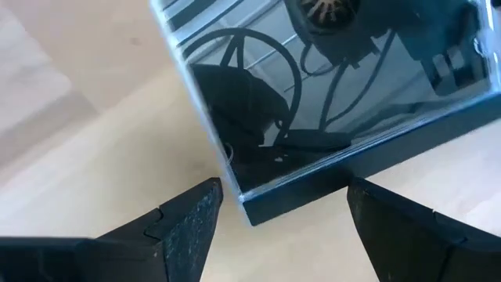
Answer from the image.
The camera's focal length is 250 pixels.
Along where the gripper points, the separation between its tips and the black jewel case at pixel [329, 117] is 0.8 cm.
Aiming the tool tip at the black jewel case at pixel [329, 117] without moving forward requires 2.2 cm to the right and 2.9 cm up.
